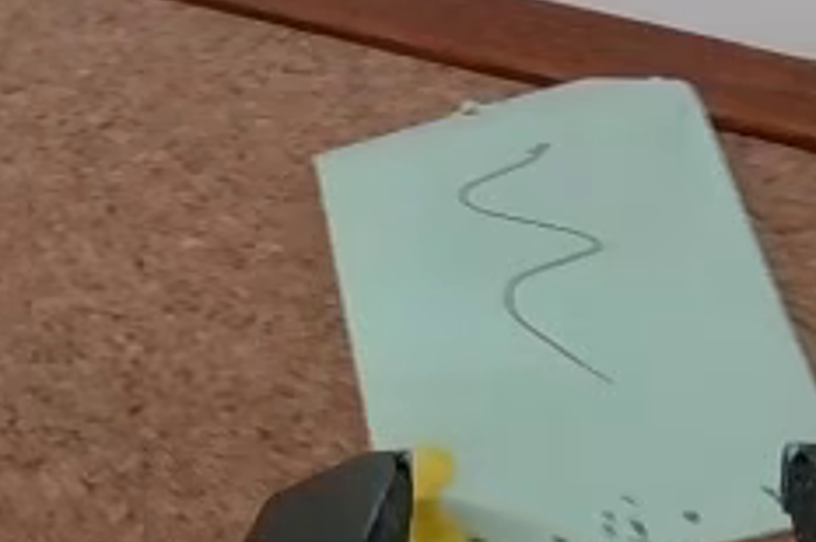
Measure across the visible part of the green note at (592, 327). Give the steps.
Actual size ~ 5.3 cm
Edge pixels: (359, 380), (776, 286)
Apparent size = sqrt((776 - 359)**2 + (380 - 286)**2) = 427 px
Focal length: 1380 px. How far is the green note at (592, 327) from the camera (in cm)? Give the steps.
Depth = focal length * actual size / apparent size = 1380 * 5.3 / 427 = 17.1 cm
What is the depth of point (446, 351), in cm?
16.2
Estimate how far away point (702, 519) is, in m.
0.15
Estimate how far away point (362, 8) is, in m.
0.21
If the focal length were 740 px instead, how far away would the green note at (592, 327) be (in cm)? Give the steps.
Depth = focal length * actual size / apparent size = 740 * 5.3 / 427 = 9.2 cm
